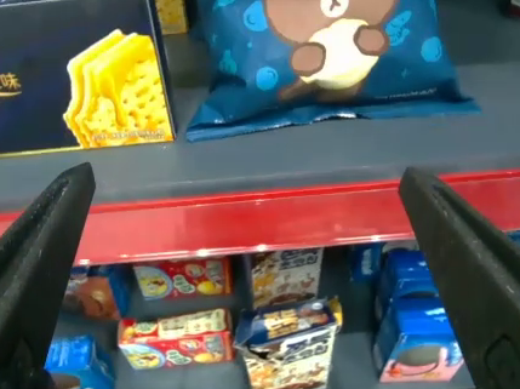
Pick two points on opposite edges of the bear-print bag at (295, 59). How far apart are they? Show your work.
Physical span ≈ 16.0 cm
Edge pixels: (210, 59), (447, 59)
Apparent span = 447 - 210 = 237 px
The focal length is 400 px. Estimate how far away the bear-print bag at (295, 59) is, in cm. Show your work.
Distance = focal length * physical span / apparent span = 400 * 16.0 / 237 = 27.0 cm
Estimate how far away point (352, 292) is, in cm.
65.4
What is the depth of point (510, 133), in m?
0.271
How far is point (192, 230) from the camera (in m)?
0.259
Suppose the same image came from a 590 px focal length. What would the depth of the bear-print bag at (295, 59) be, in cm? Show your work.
Distance = focal length * physical span / apparent span = 590 * 16.0 / 237 = 39.8 cm
